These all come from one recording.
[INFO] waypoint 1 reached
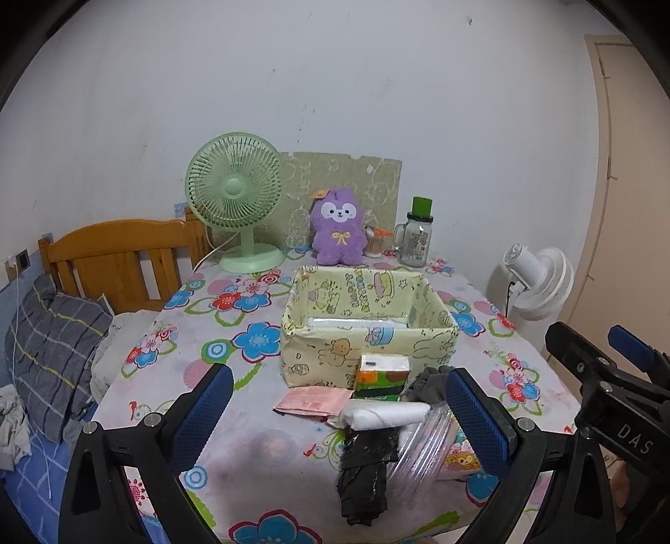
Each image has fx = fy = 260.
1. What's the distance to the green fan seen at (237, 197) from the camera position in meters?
0.460 m
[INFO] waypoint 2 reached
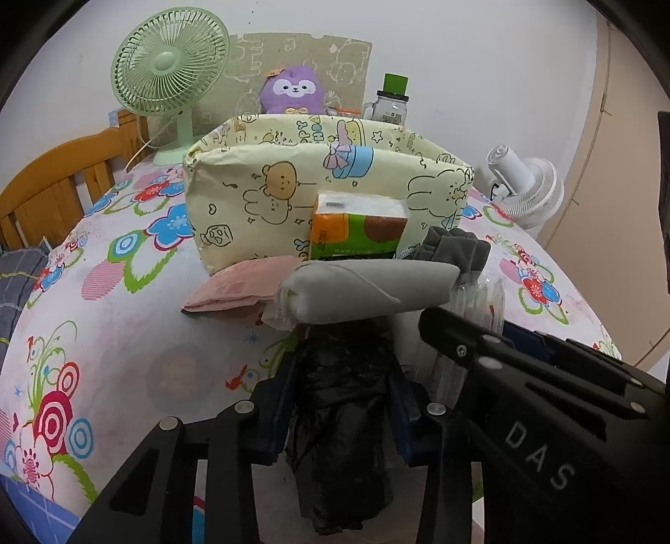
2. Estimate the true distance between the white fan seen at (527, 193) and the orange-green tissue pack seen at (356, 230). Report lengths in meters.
0.776 m
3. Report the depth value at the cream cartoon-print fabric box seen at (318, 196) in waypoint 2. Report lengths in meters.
0.139 m
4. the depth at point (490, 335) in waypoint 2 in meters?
0.083 m
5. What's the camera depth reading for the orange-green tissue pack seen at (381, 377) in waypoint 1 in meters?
0.245 m
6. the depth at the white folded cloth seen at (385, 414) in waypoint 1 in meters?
0.191 m
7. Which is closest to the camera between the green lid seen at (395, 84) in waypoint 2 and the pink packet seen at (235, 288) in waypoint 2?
The pink packet
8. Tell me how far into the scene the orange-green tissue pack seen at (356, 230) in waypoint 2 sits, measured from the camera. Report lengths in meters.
0.136 m
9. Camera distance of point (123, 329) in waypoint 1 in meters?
0.484 m
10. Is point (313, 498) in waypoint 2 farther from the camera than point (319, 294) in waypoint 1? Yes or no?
No
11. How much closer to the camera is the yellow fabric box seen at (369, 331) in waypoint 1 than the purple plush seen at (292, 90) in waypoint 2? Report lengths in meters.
0.153 m
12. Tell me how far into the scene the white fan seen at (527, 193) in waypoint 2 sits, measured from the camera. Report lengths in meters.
0.586 m
